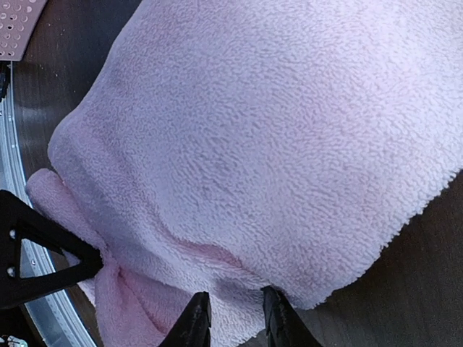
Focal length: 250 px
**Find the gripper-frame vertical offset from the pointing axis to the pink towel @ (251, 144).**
Up 59 mm.

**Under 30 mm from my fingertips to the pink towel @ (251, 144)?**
No.

